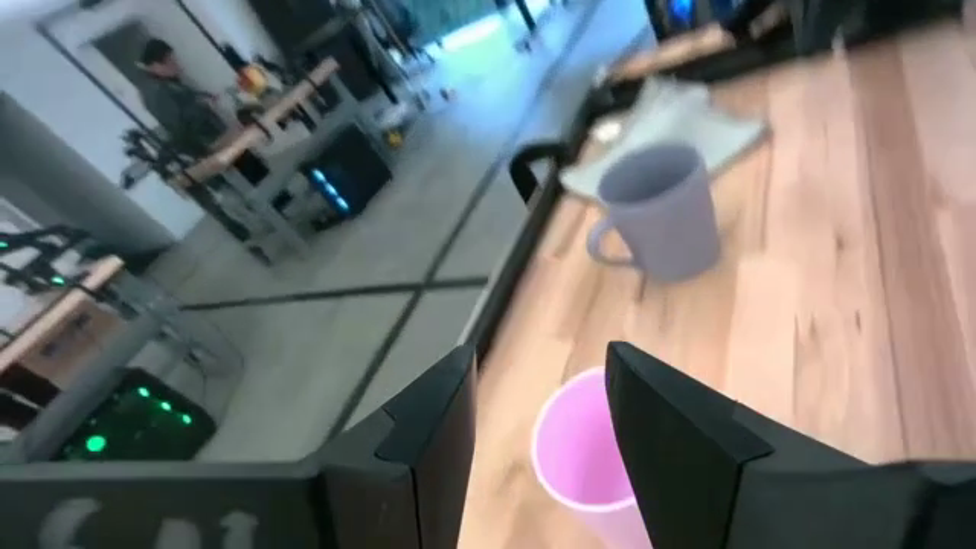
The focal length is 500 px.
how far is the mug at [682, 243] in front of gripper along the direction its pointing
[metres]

0.296 metres

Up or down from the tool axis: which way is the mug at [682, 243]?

down

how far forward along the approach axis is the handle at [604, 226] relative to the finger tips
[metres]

0.314 metres

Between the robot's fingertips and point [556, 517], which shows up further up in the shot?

the robot's fingertips

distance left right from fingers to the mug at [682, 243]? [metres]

right 0.145 metres

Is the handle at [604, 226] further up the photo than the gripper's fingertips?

yes

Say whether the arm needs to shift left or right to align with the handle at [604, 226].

right

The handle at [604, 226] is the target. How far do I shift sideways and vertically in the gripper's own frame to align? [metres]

right 0.083 metres, down 0.045 metres

